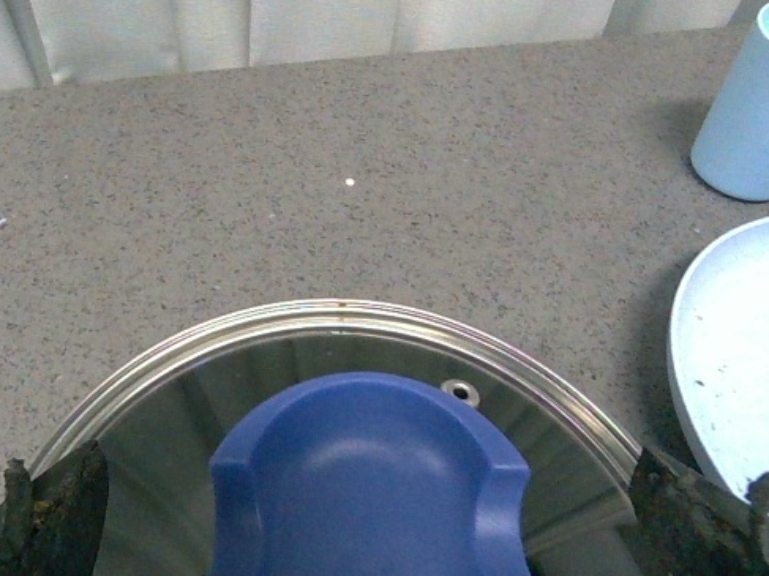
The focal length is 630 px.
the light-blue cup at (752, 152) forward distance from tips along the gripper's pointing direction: 26.1 cm
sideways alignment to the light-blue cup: right 22.7 cm
